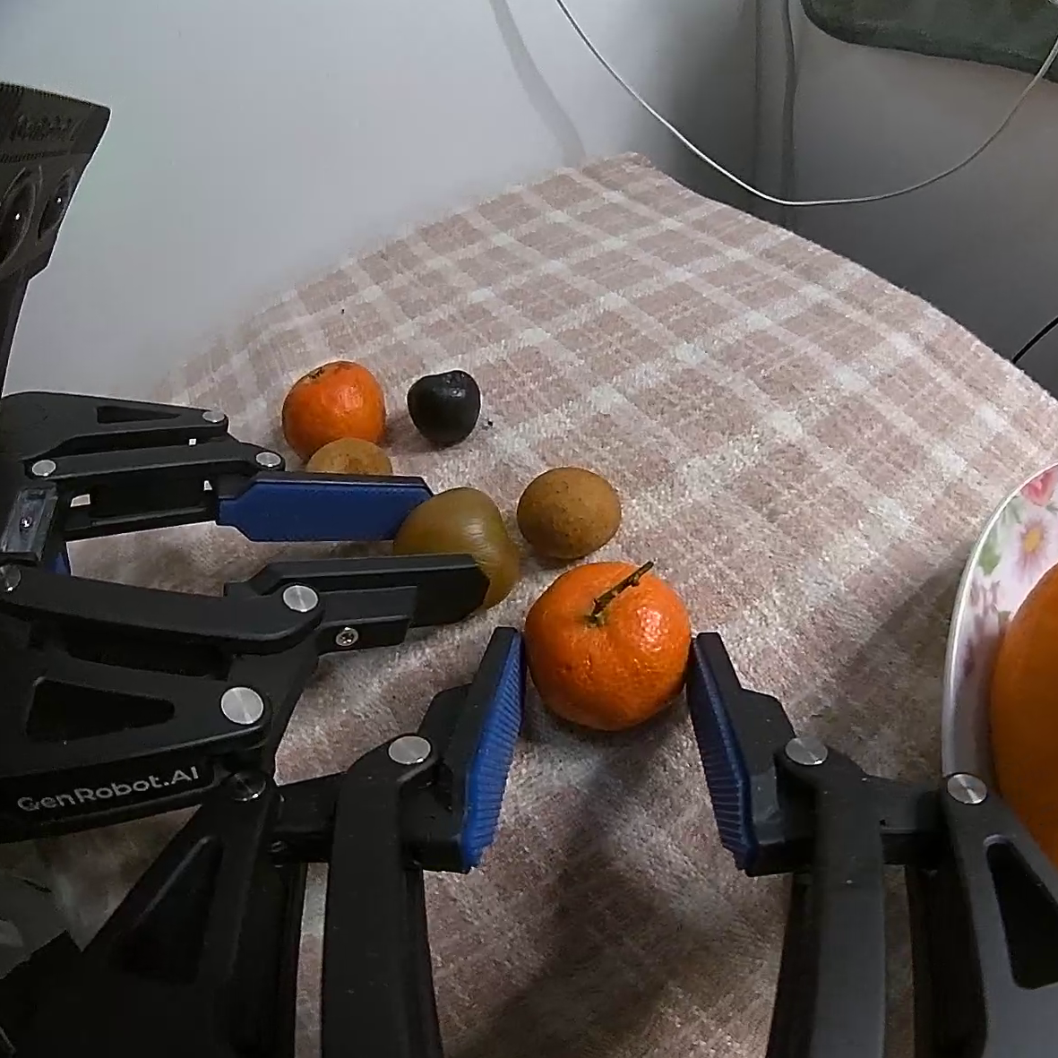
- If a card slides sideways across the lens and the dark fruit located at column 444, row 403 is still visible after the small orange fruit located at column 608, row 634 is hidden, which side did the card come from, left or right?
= right
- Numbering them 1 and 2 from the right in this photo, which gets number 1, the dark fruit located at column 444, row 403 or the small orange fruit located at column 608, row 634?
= the small orange fruit
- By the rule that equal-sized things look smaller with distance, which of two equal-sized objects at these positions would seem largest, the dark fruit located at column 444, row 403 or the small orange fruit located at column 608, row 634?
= the small orange fruit
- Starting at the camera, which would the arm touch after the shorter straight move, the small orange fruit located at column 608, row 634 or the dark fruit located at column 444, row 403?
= the small orange fruit
